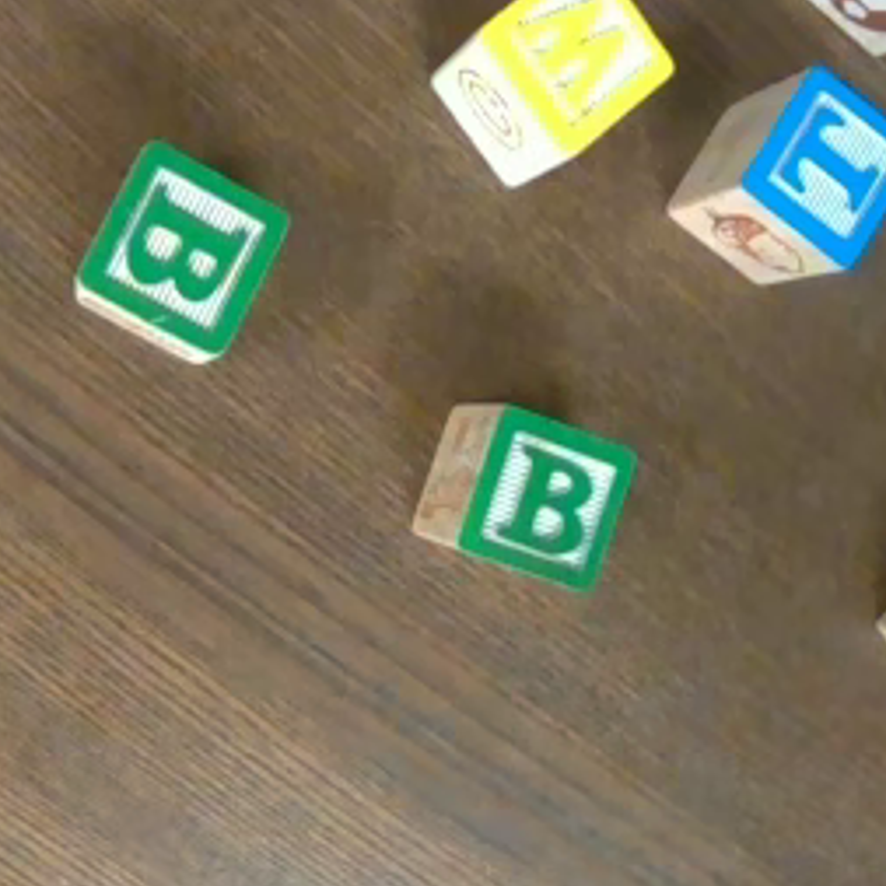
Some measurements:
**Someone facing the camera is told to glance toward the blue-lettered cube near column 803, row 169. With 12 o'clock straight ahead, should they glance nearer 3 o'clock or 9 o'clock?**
9 o'clock.

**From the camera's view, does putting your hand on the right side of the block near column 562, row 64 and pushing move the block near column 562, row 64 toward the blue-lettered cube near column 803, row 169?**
No.

